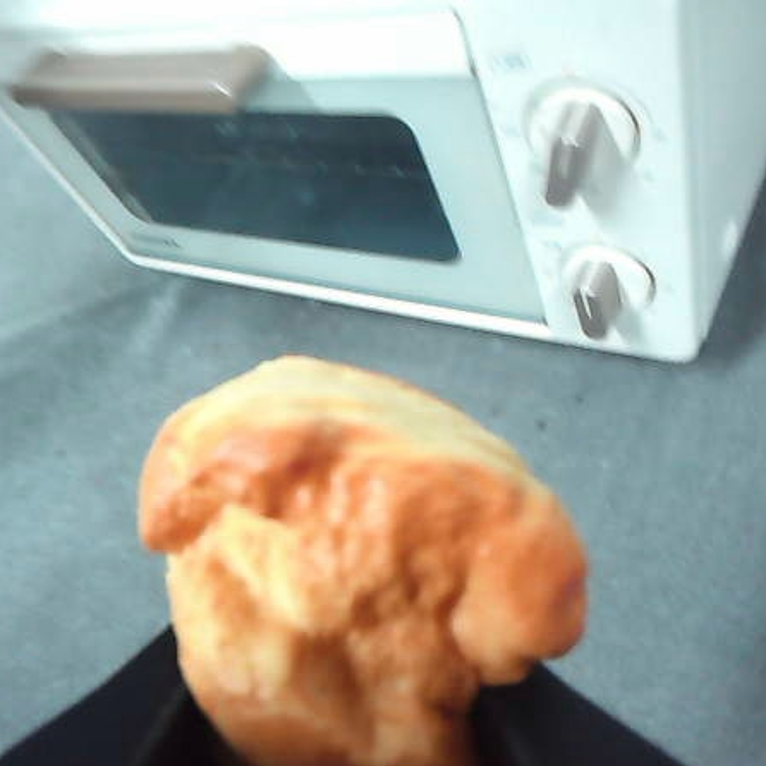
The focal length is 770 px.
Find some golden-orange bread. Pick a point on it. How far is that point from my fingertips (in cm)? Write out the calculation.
Where the fingertips would meet: pixel (334, 595), depth ≈ 12.3 cm
Golden-orange bread: pixel (358, 576), depth ≈ 7.6 cm
Forward = object depth − fingertip depth = 7.6 − 12.3 = -4.7 cm
Right of the fingertips ≈ 0.2 cm
Down from the fingertips ≈ -1.3 cm
Distance = √(forward² + right² + down²) = √((-4.7)² + 0.2² + (-1.3)²) = 4.9 cm
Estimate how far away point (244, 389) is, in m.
0.095
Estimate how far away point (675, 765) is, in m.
0.072
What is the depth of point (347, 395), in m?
0.095
